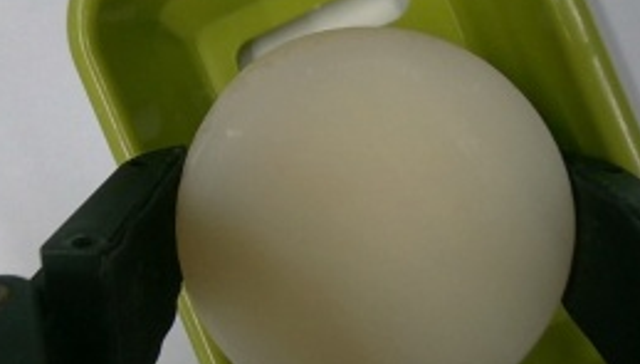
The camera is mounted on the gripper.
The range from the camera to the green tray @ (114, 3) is 10.7 cm.
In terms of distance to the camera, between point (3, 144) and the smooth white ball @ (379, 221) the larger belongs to point (3, 144).
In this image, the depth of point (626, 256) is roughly 7.5 cm.
